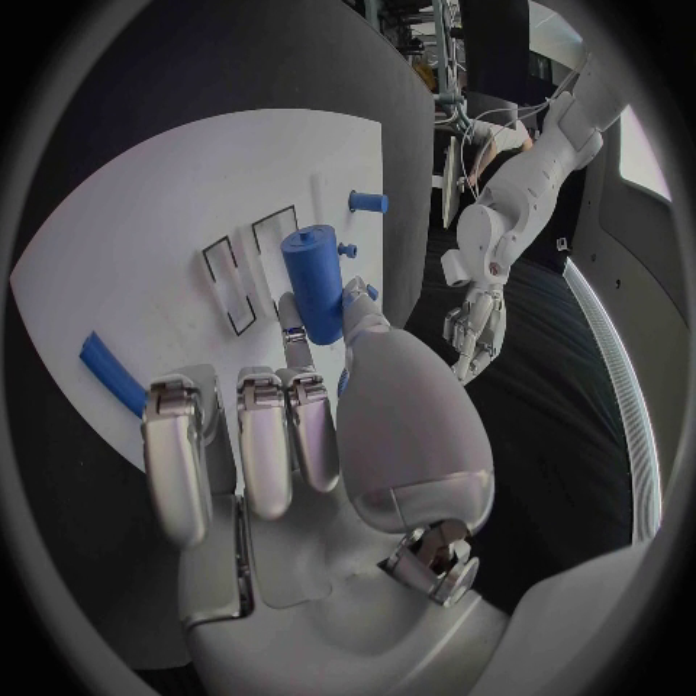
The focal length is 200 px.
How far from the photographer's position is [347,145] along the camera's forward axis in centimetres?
18.6

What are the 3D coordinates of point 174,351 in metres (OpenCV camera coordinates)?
(-0.115, 0.002, 0.105)

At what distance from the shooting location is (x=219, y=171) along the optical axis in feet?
0.32

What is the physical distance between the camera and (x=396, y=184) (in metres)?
0.33

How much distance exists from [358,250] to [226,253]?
0.619 ft

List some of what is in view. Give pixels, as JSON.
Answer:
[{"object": "blue rod", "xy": [115, 374]}]

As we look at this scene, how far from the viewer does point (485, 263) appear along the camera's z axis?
0.24 meters

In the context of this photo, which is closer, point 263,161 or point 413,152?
point 263,161

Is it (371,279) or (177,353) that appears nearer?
(177,353)

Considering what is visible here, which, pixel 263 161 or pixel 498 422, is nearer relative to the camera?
pixel 263 161

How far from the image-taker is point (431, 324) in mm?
1156

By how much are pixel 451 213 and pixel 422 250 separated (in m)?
1.21

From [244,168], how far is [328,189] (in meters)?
0.10

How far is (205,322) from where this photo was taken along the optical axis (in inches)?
4.77

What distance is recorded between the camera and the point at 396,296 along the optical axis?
0.49 m

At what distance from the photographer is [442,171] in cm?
132.6

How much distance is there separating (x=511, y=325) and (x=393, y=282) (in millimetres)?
1110

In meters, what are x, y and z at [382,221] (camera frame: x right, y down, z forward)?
(0.068, -0.176, 0.308)
